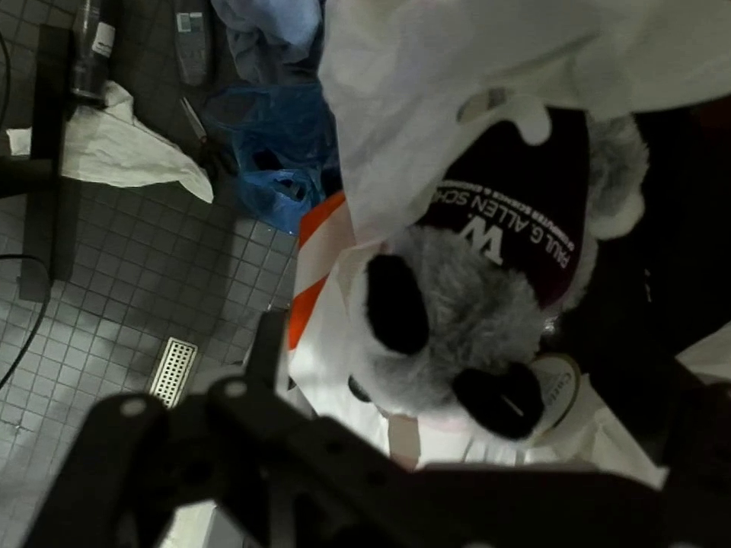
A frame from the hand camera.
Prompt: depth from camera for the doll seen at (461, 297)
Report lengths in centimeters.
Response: The depth is 18.4 cm.

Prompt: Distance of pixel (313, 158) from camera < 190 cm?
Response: Yes.

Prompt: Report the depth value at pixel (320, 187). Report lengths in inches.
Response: 40.7 in from the camera.

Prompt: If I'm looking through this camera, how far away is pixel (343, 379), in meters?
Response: Roughly 0.239 m.

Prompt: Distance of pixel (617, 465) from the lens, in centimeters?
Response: It's 21.3 cm away.

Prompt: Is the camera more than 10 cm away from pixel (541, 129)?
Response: Yes.

